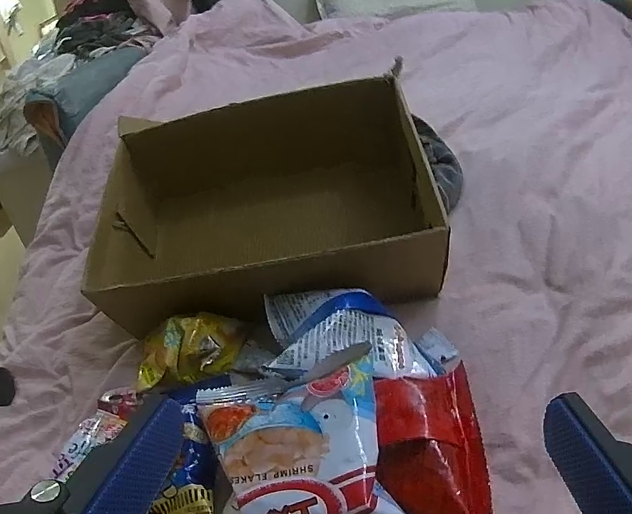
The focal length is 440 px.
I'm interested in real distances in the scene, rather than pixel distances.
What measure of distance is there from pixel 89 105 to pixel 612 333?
0.793 m

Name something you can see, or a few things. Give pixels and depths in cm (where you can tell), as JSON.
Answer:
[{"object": "grey cloth", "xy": [442, 165]}, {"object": "red bag", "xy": [439, 455], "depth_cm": 19.9}, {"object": "pink bedspread", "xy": [631, 198], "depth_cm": 38.3}]

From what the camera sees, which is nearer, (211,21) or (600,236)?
(600,236)

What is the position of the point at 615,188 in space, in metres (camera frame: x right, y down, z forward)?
(0.330, -0.080, 0.401)

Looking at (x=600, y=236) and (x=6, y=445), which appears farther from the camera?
(x=600, y=236)

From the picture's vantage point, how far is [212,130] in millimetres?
412

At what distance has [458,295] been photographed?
34.7cm

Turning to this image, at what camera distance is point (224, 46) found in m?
1.016

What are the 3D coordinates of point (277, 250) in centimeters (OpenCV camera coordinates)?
(-3.7, -0.6, 41.4)

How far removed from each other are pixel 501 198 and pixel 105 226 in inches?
15.44

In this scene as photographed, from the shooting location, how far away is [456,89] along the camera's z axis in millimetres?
702

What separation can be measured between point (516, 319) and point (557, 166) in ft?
0.823

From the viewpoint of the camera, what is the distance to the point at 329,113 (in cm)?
40.8

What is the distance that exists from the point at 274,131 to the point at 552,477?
37.6cm

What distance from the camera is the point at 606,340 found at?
0.265m

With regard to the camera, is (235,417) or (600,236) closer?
(235,417)

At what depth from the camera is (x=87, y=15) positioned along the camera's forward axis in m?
0.958

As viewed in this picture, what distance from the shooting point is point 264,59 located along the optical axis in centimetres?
102.8
